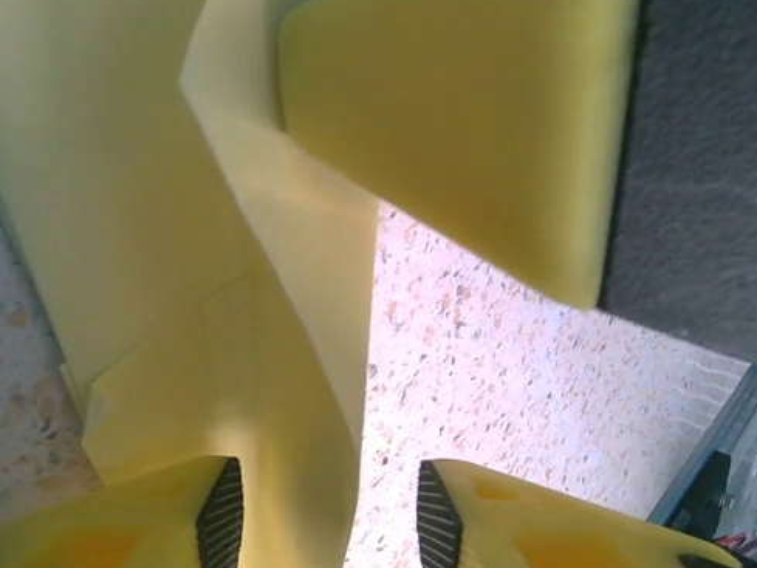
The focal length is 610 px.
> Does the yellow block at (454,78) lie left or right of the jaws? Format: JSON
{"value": "right"}
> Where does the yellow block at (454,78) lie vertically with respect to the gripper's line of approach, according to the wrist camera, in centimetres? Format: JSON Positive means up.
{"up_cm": 6.4}
